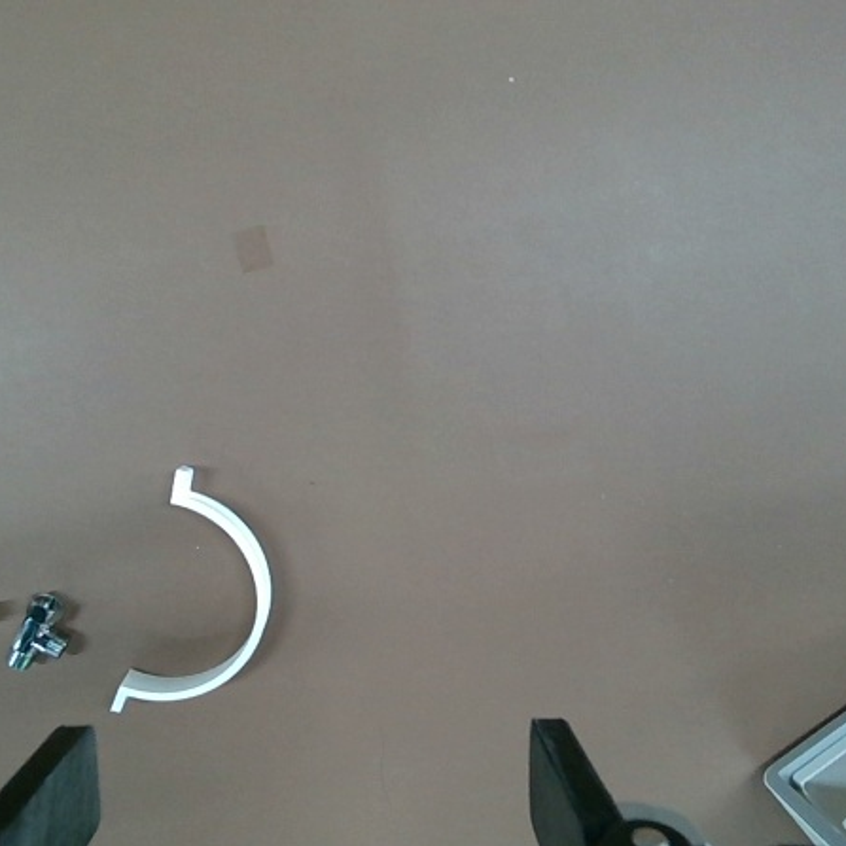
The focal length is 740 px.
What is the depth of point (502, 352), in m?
0.533
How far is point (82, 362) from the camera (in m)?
0.534
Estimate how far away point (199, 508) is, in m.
0.533
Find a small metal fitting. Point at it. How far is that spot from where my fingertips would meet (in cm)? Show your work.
Where the fingertips would meet: pixel (317, 739), depth ≈ 16.4 cm
Small metal fitting: pixel (36, 638), depth ≈ 54.7 cm
Forward = object depth − fingertip depth = 54.7 − 16.4 = 38.3 cm
Right of the fingertips ≈ -23.5 cm
Down from the fingertips ≈ 7.0 cm
Distance = √(forward² + right² + down²) = √(38.3² + (-23.5)² + 7.0²) = 45.5 cm
